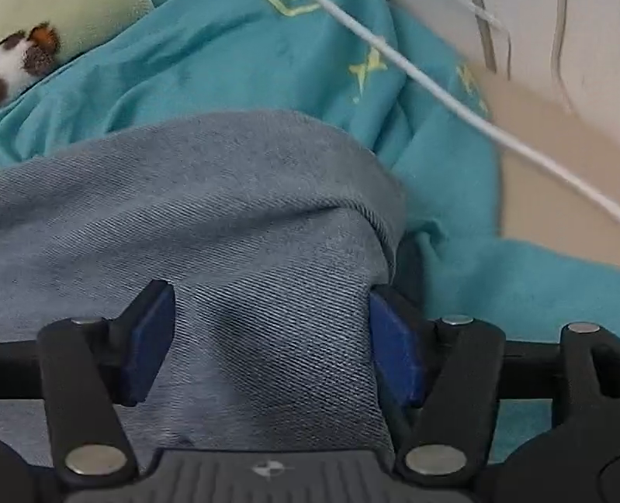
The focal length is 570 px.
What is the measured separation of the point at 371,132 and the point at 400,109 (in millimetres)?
28

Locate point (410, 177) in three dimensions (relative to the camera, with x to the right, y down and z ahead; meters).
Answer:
(0.047, -0.034, 0.265)

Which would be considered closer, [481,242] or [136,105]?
[481,242]

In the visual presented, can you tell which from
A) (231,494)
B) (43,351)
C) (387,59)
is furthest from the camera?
(387,59)

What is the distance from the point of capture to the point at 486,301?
21.7 cm

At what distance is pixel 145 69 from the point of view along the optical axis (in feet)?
1.42

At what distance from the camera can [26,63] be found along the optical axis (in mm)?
483

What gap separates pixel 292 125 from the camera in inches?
7.18

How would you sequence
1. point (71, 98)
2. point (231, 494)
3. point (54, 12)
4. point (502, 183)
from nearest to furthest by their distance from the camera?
point (231, 494)
point (502, 183)
point (71, 98)
point (54, 12)

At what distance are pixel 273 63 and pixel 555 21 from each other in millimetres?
201

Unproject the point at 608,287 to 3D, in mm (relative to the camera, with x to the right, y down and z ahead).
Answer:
(120, 19, 212)

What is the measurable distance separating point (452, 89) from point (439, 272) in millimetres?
132

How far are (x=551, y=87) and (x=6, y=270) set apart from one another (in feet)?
1.09

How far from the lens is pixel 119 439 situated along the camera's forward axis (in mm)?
64

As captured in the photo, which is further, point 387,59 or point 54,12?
point 54,12

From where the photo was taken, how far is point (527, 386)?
0.09m

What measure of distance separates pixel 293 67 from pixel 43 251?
259 millimetres

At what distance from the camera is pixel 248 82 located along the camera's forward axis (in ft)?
1.30

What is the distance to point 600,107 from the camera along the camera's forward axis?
1.031ft

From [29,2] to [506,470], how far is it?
60.6cm

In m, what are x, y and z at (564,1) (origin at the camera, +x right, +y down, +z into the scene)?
(0.148, -0.135, 0.284)

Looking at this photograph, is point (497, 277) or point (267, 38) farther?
point (267, 38)

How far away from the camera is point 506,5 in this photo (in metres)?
0.34
